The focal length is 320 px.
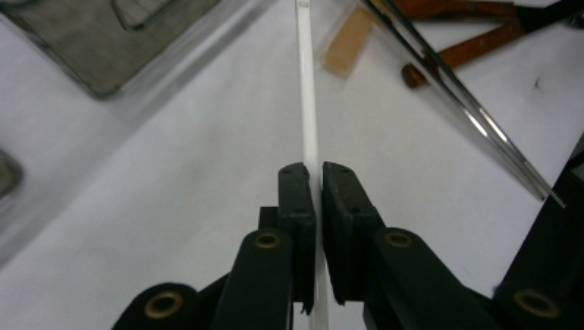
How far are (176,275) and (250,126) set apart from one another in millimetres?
91

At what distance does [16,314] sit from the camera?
149 millimetres

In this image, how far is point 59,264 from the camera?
0.157 m

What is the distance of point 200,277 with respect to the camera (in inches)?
6.53

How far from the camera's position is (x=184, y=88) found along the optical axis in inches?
7.40

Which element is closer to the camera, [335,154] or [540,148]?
[335,154]

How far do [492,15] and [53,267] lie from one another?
1.026 feet

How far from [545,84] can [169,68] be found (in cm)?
26.0

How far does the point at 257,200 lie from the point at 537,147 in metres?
0.194

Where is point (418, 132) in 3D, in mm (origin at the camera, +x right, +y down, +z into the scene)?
(82, -21, 206)

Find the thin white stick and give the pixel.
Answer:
(308, 101)

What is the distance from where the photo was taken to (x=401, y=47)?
0.218 metres

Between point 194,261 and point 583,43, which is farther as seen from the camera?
point 583,43

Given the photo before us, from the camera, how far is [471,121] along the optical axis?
0.214 meters

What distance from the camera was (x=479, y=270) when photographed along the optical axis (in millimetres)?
191

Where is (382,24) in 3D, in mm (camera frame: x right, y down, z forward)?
(57, -90, 204)

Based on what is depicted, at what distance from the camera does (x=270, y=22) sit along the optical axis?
207 millimetres

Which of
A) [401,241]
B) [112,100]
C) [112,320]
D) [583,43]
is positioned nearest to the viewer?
[401,241]
